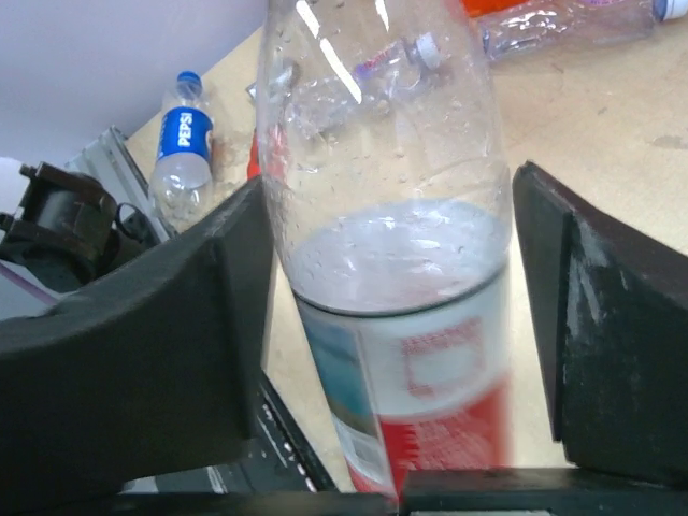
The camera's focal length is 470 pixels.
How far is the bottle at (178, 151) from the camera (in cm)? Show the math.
Physical size ≈ 5.3 cm
Edge pixels: (158, 151), (210, 151)
Size in the image = 210 − 158 = 52 px
Depth = focal length × physical size / size in the image = 470 × 5.3 / 52 = 47.9 cm
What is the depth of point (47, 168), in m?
0.38
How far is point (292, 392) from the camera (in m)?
0.38
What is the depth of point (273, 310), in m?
0.43
